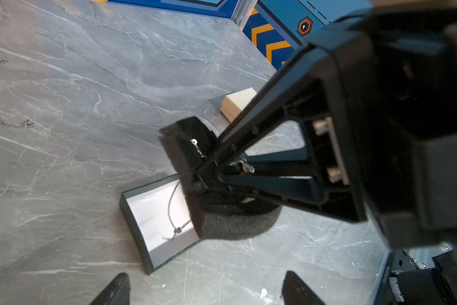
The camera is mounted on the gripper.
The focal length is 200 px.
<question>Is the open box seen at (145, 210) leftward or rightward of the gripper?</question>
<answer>left</answer>
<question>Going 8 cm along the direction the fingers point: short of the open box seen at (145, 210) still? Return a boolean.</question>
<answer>true</answer>
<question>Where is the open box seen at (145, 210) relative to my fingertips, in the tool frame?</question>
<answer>left: 7.6 cm, down: 6.9 cm, forward: 13.7 cm</answer>
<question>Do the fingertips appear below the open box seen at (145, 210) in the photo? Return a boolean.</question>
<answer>true</answer>
